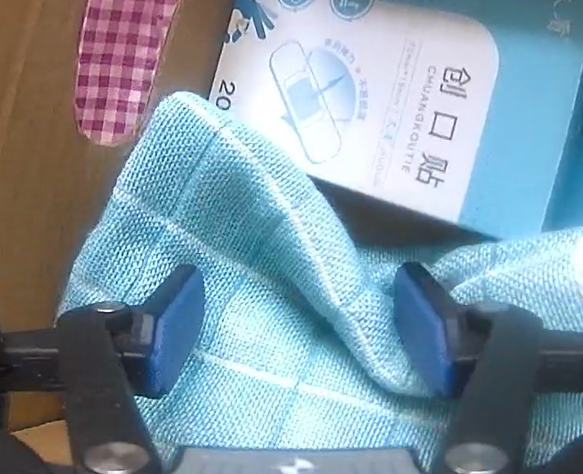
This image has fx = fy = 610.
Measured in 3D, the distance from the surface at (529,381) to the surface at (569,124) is 3 in.
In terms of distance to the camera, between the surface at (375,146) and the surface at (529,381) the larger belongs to the surface at (375,146).
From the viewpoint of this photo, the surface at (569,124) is 5 in away.
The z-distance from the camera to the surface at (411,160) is 6 in.
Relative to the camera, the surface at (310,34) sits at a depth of 7 in.
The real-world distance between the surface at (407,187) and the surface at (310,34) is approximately 2 in.
